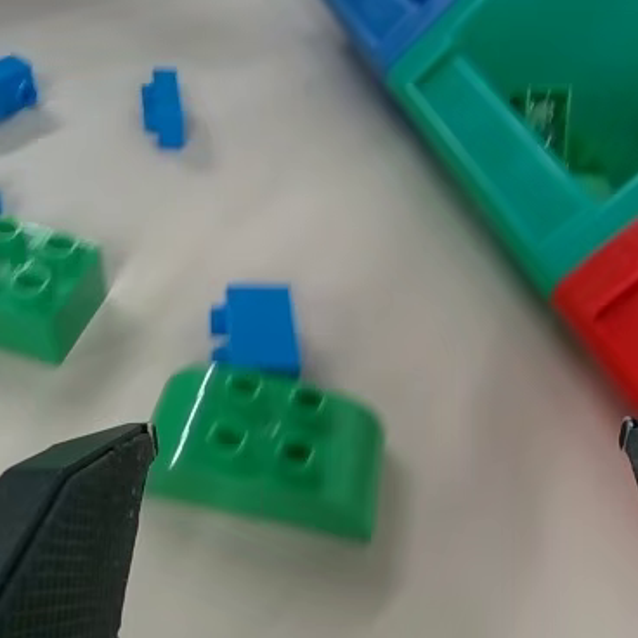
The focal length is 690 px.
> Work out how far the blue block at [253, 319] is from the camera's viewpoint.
around 20.2 cm
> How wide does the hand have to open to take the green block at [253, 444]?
around 3.6 cm
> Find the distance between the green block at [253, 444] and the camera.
around 16.8 cm
